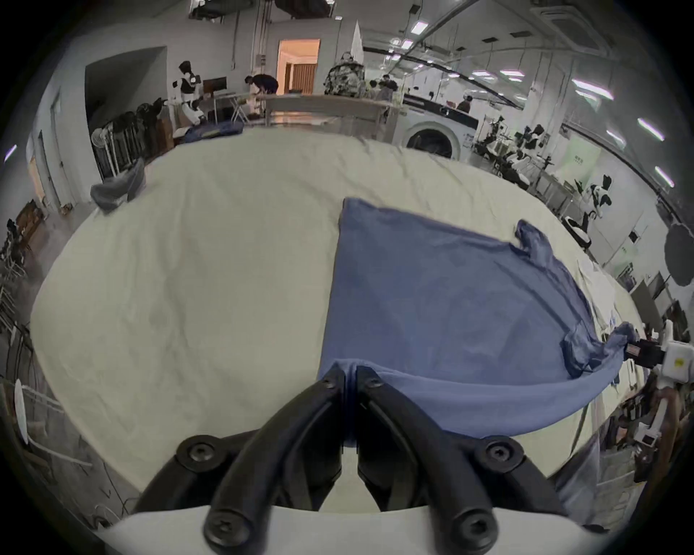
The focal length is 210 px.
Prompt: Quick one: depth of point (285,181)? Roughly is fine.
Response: 0.40 m.

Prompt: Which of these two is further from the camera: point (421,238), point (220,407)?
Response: Point (421,238).

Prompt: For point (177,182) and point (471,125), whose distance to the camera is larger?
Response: Point (471,125).

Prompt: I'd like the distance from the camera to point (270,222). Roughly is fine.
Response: 0.31 m.

